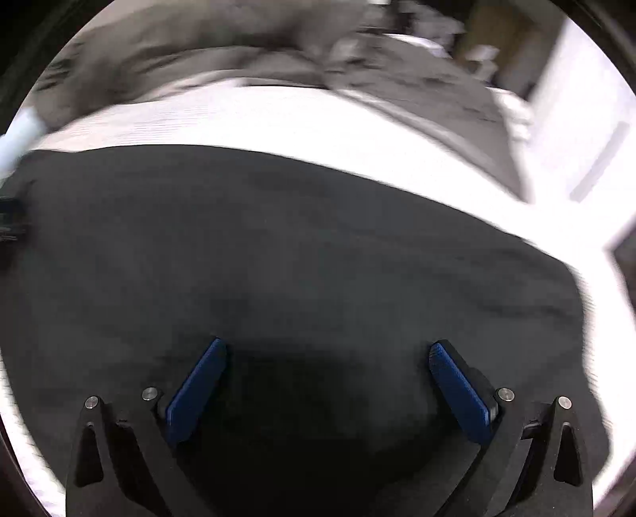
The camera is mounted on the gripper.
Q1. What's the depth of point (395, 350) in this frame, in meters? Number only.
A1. 0.128

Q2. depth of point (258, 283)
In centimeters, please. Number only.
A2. 13.9

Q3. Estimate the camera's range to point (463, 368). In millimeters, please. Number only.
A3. 86

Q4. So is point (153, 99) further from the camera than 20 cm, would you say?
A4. yep

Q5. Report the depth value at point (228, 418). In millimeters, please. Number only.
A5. 97

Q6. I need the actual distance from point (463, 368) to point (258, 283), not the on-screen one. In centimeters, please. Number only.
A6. 11.7

